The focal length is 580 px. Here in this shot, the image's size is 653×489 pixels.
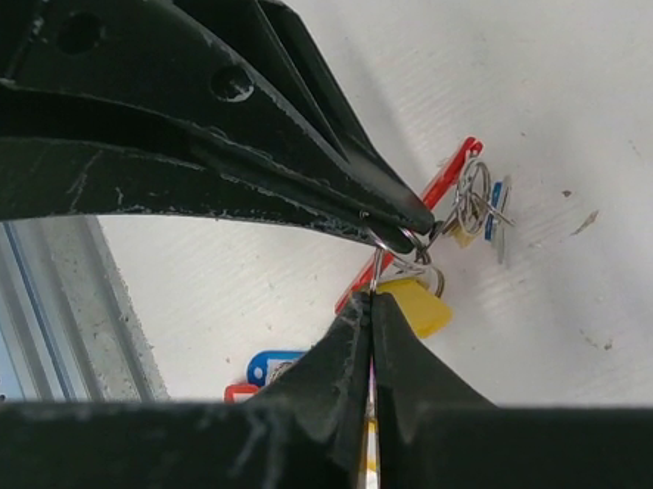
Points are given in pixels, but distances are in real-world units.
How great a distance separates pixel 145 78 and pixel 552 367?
8.64 inches

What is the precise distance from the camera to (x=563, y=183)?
0.854ft

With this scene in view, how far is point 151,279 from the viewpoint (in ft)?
1.075

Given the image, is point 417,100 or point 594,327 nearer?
point 594,327

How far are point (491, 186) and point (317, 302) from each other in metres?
0.104

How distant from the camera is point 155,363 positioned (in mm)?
321

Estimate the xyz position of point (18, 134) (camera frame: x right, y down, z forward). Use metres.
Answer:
(-0.051, -0.018, 0.099)

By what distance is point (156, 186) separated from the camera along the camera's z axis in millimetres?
127

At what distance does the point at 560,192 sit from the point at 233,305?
176 millimetres

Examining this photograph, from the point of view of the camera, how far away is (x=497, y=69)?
0.904ft

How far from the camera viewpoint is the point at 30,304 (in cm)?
35.4

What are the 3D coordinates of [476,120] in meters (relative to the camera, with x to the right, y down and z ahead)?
(0.074, -0.061, 0.277)

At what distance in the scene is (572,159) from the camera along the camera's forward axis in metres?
0.260

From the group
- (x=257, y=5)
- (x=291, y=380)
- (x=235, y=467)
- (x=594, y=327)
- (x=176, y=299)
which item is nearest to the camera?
(x=235, y=467)

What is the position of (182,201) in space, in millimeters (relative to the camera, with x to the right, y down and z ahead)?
(-32, -10, 133)

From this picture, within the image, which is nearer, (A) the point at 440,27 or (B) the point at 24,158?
(B) the point at 24,158

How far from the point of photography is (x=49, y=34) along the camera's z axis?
0.087m

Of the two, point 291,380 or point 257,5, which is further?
point 257,5

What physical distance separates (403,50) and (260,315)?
156 mm

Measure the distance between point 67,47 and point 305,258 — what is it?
0.701 feet

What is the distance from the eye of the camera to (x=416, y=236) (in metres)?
0.169

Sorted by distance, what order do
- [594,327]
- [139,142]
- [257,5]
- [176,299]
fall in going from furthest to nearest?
[176,299]
[594,327]
[257,5]
[139,142]

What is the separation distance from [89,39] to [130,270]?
25.5 centimetres
